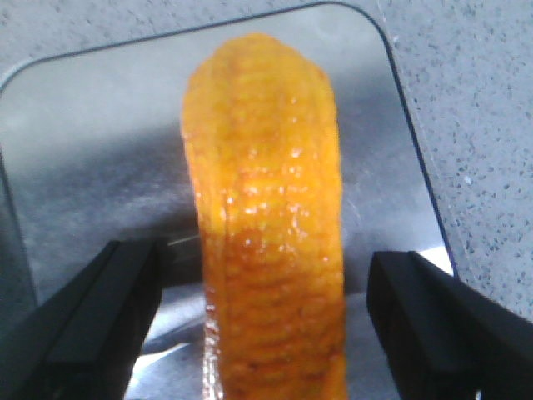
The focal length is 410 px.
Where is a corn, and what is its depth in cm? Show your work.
Position in the image: (260, 133)
Opposite edges: (198, 222), (339, 214)
Size in the image = sqrt((339 - 198)^2 + (222 - 214)^2) = 141 px
Physical size ≈ 3.6 cm
Distance from the camera = focal length * physical size / size in the image = 410 * 3.6 / 141 = 10.5 cm
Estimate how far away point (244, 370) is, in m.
0.093
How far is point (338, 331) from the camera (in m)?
0.099
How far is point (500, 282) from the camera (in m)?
0.181
